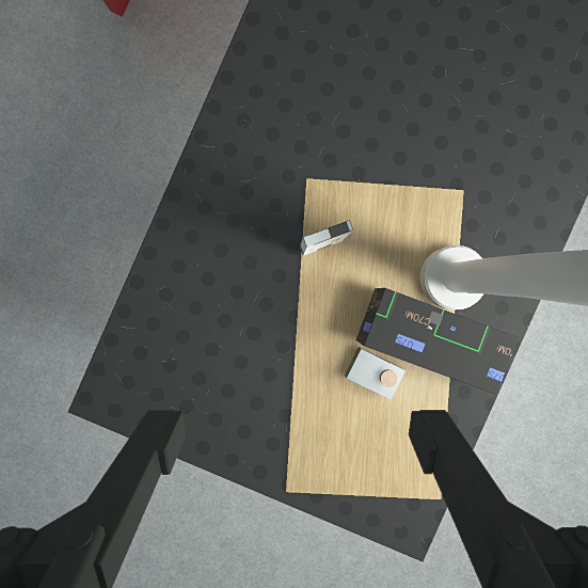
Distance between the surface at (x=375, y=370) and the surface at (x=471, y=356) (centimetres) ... 12.4 centimeters
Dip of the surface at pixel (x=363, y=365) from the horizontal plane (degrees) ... 0 degrees
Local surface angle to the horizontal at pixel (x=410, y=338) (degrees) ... 0 degrees
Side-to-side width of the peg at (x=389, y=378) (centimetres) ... 2.3 centimeters
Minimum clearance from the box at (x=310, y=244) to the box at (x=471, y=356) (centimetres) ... 8.2 centimeters
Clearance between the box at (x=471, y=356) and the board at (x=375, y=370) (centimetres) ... 0.7 centimeters
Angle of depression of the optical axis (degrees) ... 89 degrees
